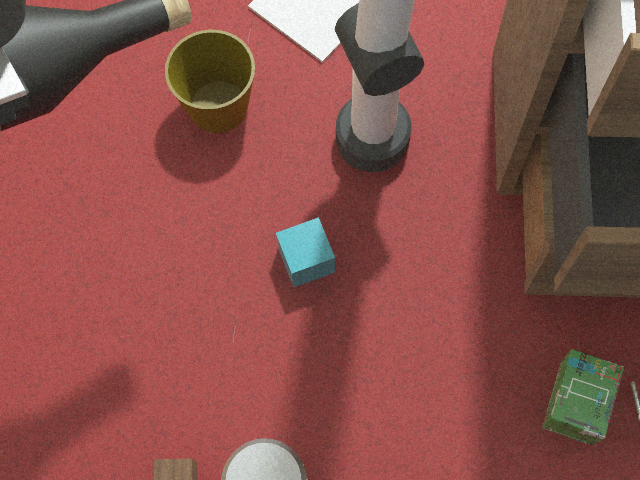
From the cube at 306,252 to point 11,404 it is 30.0 cm.
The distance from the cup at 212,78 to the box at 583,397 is 47.1 cm.
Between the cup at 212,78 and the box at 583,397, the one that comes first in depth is the box.
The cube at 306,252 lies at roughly 94.6 cm from the camera.
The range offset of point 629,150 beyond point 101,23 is 15.8 cm.
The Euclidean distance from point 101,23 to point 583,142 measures 35.1 cm.
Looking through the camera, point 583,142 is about 75.9 cm away.
